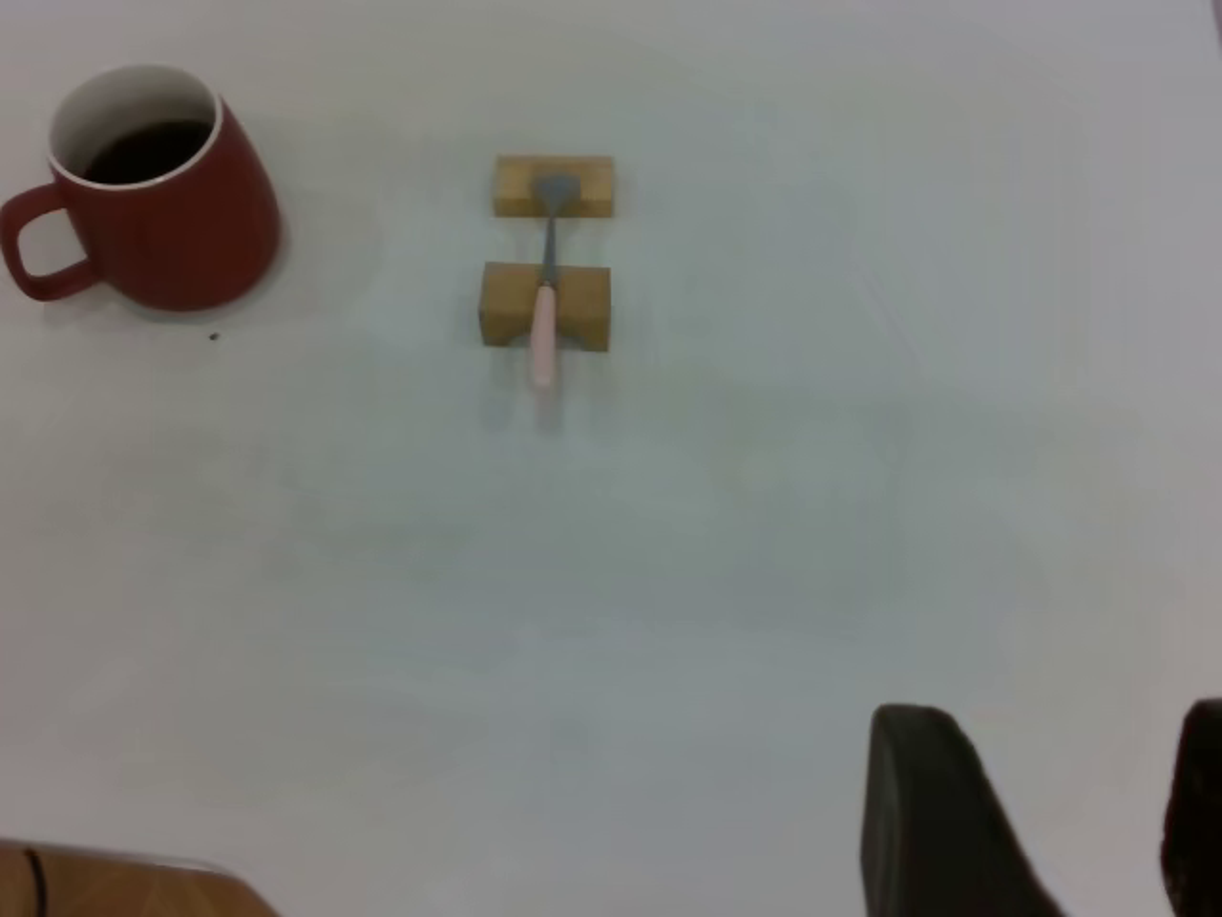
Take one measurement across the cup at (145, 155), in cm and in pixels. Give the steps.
Physical size ≈ 10.9 cm
Opposite edges: (134, 301), (153, 64)
Apparent size = √((153 − 134)² + (301 − 64)²) = 238 px
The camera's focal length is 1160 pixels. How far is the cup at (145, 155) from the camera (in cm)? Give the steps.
Distance from the camera = focal length × physical size ÷ apparent size = 1160 × 10.9 ÷ 238 = 53.1 cm
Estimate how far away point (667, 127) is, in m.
0.631
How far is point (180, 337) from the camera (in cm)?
56.3
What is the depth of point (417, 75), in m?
0.646
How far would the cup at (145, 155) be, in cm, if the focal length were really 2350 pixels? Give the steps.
Distance from the camera = focal length × physical size ÷ apparent size = 2350 × 10.9 ÷ 238 = 107.6 cm
